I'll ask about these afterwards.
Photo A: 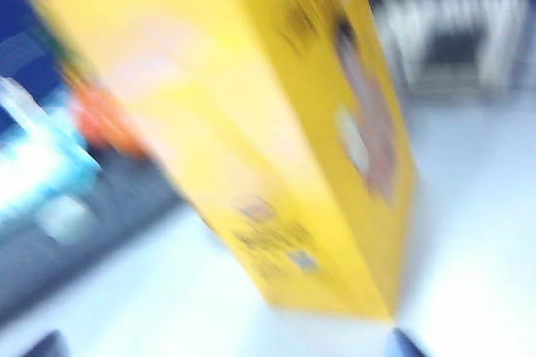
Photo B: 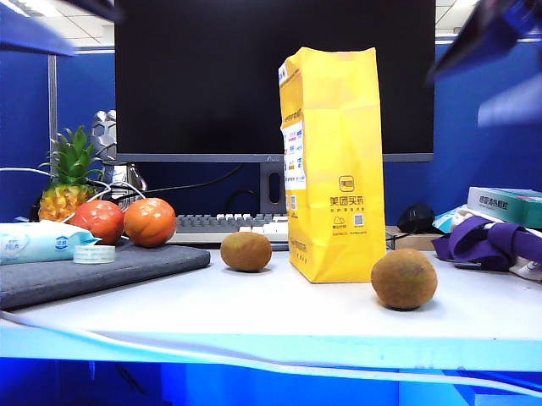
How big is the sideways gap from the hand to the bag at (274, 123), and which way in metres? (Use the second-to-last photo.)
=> 0.009 m to the right
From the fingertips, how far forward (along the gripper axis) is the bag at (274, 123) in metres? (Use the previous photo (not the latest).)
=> Approximately 0.121 m
